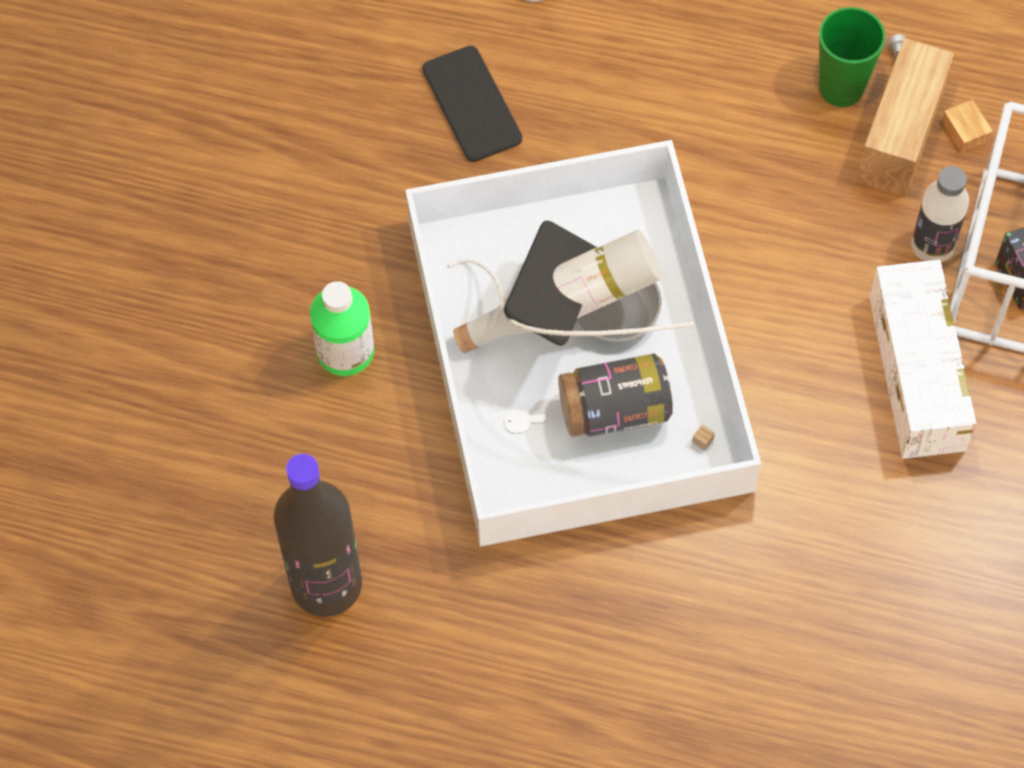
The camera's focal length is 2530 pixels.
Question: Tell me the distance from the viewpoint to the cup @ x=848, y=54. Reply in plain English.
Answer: Approximately 9.5 ft.

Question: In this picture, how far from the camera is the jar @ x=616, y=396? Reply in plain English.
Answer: I'd estimate 8.7 ft.

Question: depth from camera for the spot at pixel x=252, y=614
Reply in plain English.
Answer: Around 8.7 ft.

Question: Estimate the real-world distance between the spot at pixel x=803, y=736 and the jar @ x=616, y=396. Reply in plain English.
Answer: I get 1.3 ft.

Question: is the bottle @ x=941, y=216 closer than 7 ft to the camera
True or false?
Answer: false

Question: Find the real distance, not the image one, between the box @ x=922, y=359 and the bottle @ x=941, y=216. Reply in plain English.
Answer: It's about 0.5 ft.

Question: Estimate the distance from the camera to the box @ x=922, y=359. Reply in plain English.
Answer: That's 8.8 ft.

